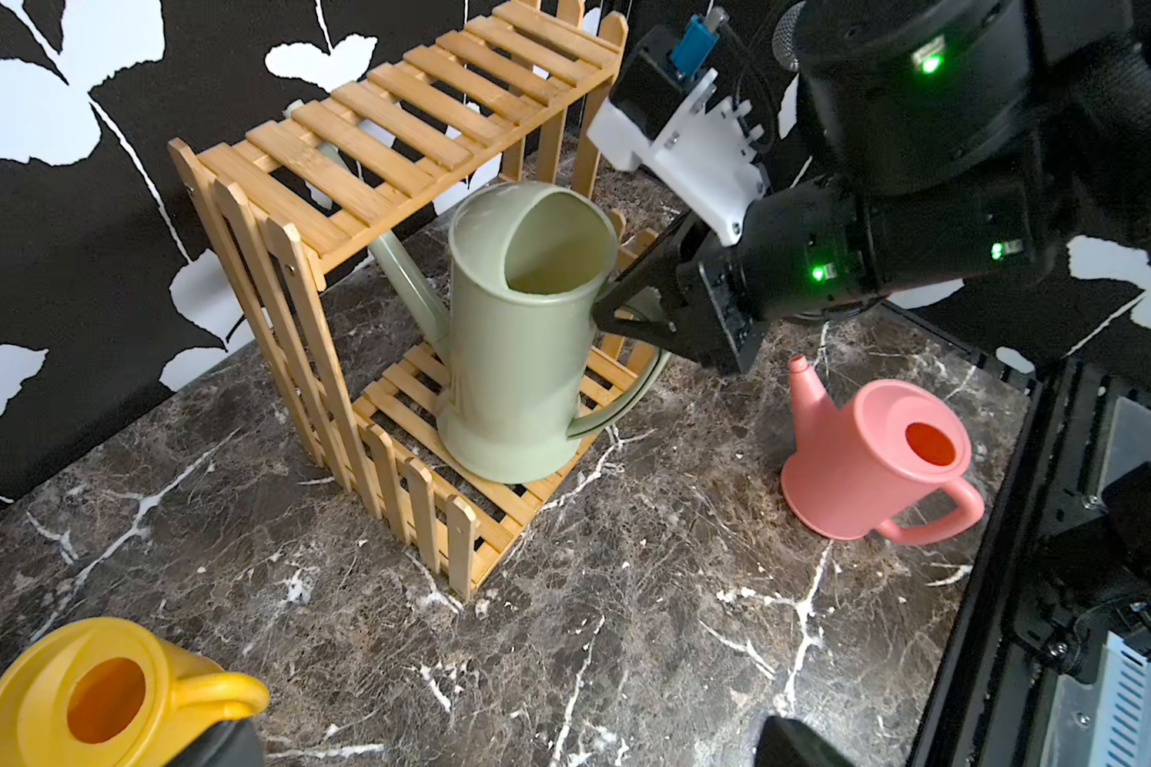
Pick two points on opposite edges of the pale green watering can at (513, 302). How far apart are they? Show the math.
Actual span ≈ 21.5 cm
Edges: (467, 199), (578, 447)
Span in pixels = sqrt((578 - 467)^2 + (447 - 199)^2) = 272 px
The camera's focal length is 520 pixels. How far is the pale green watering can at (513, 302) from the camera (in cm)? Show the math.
Distance from the camera = focal length * actual span / span in pixels = 520 * 21.5 / 272 = 41.1 cm
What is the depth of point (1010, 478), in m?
0.556
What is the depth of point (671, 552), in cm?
48.5
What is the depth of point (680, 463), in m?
0.534
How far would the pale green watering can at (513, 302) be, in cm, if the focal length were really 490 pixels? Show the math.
Distance from the camera = focal length * actual span / span in pixels = 490 * 21.5 / 272 = 38.7 cm
